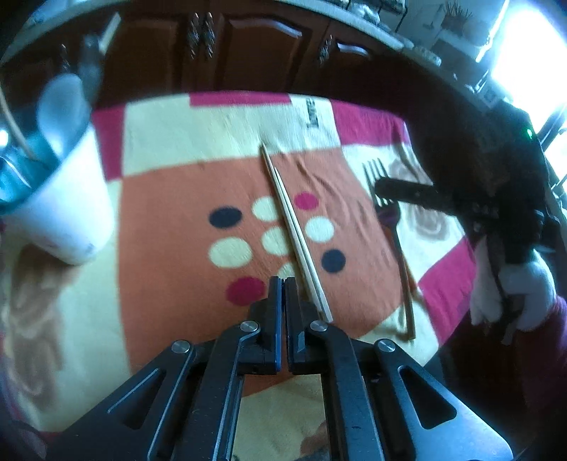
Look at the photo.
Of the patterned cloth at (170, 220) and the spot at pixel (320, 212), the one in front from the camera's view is the patterned cloth at (170, 220).
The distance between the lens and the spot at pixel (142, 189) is 0.217m.
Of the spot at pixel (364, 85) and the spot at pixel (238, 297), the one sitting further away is the spot at pixel (364, 85).
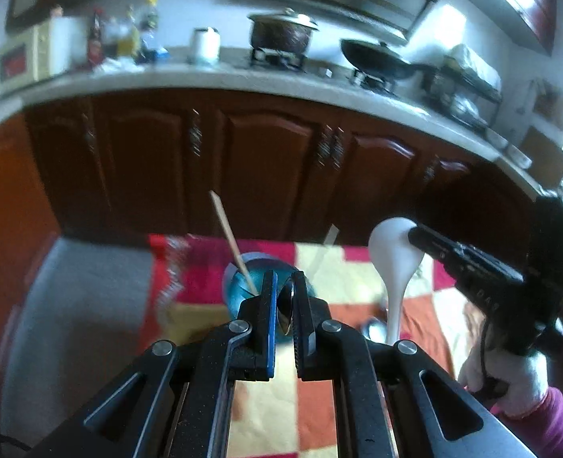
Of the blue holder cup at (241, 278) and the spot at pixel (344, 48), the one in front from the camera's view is the blue holder cup at (241, 278).
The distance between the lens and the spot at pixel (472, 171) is 0.817m.
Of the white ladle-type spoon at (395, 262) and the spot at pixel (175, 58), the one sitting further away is the spot at pixel (175, 58).
